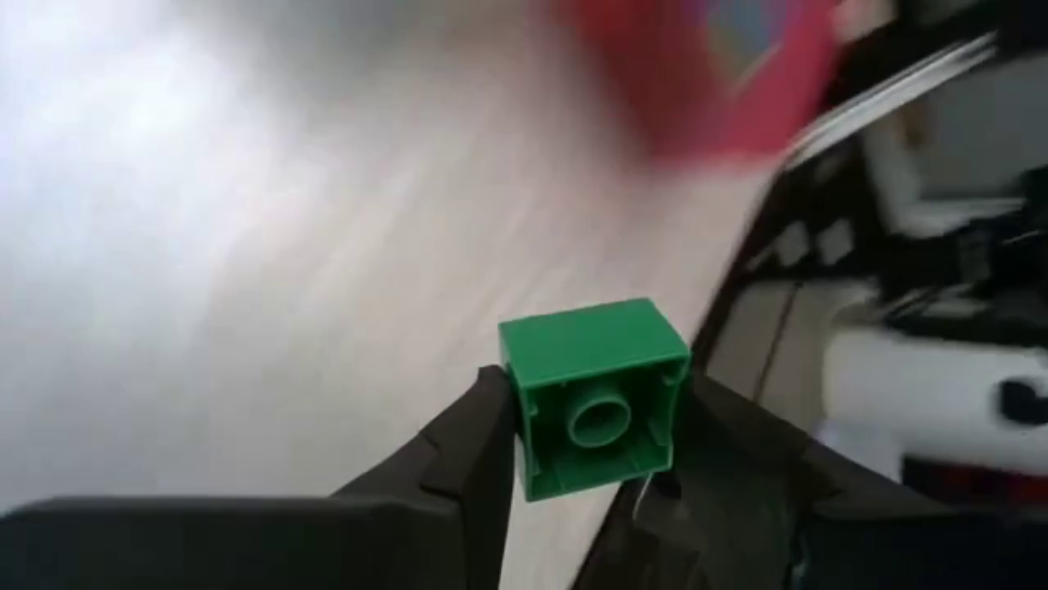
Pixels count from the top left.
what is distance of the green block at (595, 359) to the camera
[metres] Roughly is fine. 0.09m
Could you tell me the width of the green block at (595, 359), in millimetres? 29mm
